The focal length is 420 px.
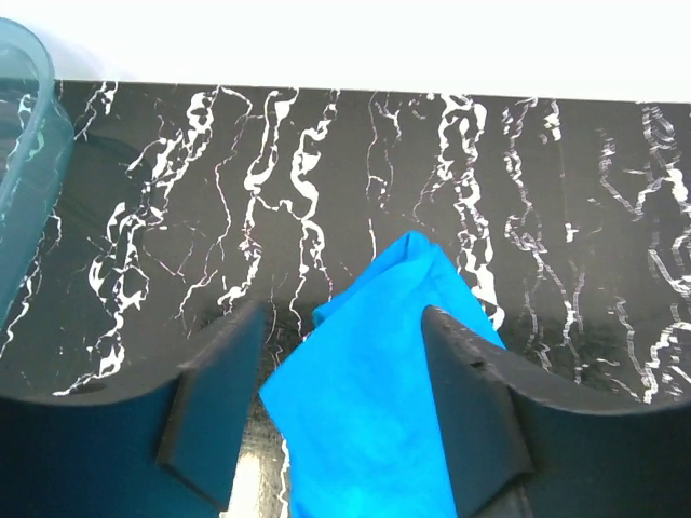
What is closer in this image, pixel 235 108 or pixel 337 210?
pixel 337 210

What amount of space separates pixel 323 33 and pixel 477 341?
305mm

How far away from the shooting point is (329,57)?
0.353 metres

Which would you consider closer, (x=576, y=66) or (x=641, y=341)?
(x=641, y=341)

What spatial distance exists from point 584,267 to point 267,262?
0.813 feet

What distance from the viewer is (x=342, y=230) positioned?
342 mm

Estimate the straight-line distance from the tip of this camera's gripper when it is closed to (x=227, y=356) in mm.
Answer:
49

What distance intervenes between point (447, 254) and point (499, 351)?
0.781ft

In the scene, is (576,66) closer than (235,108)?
Yes

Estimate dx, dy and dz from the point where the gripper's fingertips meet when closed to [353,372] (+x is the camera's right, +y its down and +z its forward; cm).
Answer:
(0.6, 5.5, 13.7)

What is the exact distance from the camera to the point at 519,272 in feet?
1.064

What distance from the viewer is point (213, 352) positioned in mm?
99

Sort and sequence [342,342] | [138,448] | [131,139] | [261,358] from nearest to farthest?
[138,448] < [342,342] < [261,358] < [131,139]

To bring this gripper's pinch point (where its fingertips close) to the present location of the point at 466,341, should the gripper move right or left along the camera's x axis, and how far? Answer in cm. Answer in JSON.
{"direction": "right", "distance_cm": 3.2}

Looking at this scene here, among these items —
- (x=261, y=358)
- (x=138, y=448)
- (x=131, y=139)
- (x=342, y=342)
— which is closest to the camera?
(x=138, y=448)

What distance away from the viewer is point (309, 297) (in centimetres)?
32.5

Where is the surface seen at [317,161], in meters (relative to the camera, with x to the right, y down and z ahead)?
(-0.025, -0.088, 0.363)

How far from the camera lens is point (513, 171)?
13.88 inches

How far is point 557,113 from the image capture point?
0.369m

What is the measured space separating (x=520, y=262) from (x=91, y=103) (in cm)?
41.2

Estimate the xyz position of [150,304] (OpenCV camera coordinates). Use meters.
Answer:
(-0.154, 0.033, 0.328)

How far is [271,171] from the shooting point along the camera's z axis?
0.362 meters

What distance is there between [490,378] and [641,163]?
36.2 cm

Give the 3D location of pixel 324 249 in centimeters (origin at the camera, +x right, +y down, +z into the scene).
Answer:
(-1.8, -1.1, 33.7)

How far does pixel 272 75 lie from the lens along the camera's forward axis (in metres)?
0.377

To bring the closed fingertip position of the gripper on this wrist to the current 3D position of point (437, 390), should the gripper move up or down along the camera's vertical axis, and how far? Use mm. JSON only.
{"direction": "down", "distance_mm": 20}

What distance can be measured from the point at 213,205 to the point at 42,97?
140 mm
